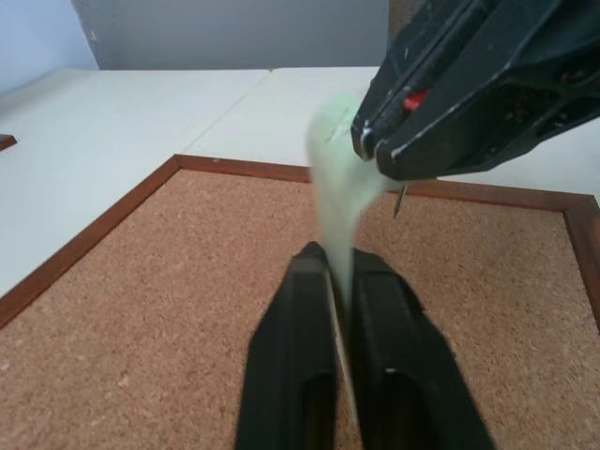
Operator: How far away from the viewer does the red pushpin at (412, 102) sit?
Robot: 69 mm
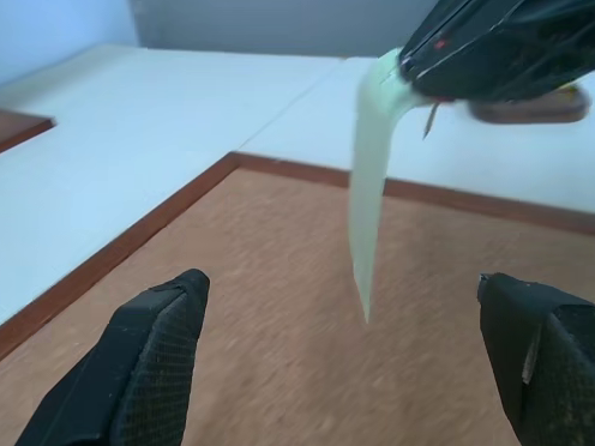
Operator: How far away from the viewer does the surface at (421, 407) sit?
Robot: 164 mm
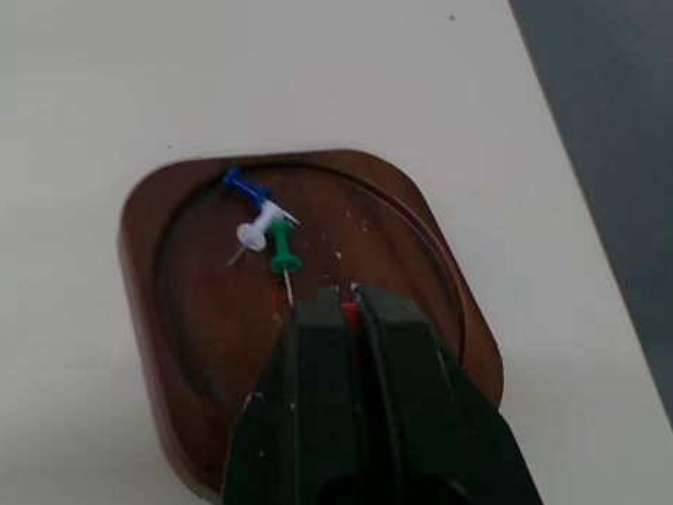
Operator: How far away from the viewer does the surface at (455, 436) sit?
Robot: 64 mm
